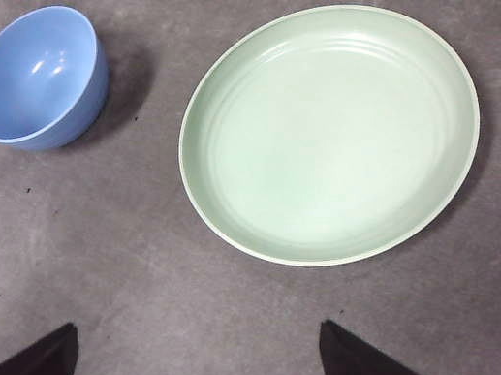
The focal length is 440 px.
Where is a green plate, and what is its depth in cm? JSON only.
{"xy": [329, 131], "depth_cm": 32.5}
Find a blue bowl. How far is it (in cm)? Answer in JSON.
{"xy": [37, 89], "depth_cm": 43.4}
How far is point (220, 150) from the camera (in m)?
0.35
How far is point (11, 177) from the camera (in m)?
0.42
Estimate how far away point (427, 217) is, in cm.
26.4
